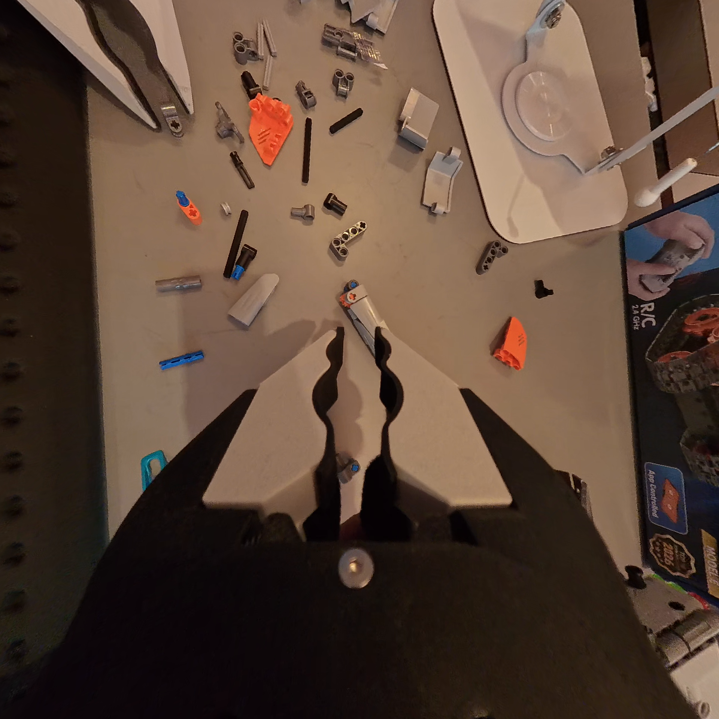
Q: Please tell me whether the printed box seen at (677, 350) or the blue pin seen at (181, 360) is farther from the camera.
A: the printed box
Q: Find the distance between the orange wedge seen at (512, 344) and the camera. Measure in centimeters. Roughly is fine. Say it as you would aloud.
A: twenty-four centimetres
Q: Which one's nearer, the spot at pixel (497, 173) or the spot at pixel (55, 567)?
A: the spot at pixel (55, 567)
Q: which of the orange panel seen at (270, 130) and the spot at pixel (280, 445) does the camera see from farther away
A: the orange panel seen at (270, 130)
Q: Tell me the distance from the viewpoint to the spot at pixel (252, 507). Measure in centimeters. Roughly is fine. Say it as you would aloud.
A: six centimetres
